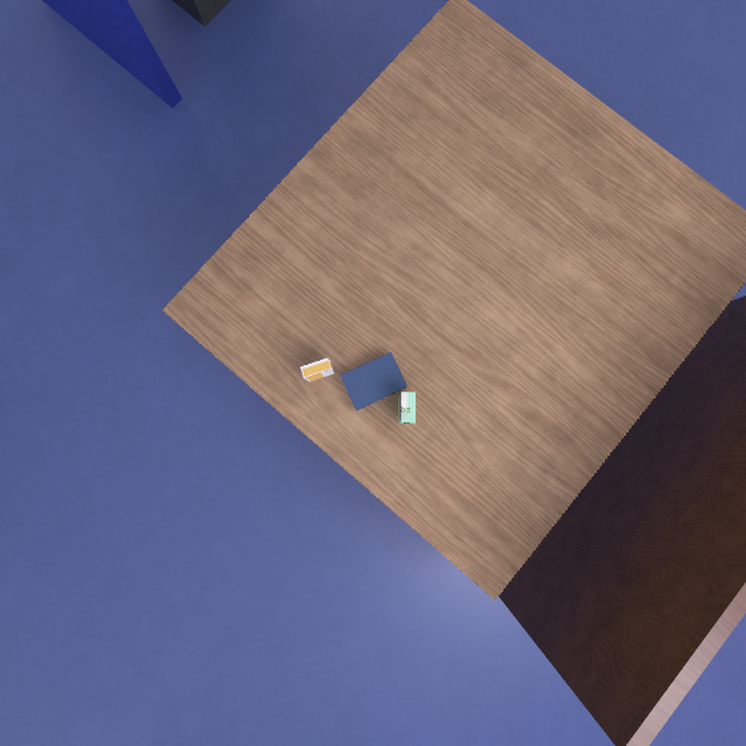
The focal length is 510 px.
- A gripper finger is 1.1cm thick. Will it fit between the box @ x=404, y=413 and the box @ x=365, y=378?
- no
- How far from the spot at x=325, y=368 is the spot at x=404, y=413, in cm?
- 15.5cm
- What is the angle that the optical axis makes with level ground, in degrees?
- 83°
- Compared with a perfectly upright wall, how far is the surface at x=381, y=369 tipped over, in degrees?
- 90°
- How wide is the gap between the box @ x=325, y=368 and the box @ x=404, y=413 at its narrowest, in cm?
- 12.6cm
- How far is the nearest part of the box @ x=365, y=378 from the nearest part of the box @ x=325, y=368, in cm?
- 1.3cm
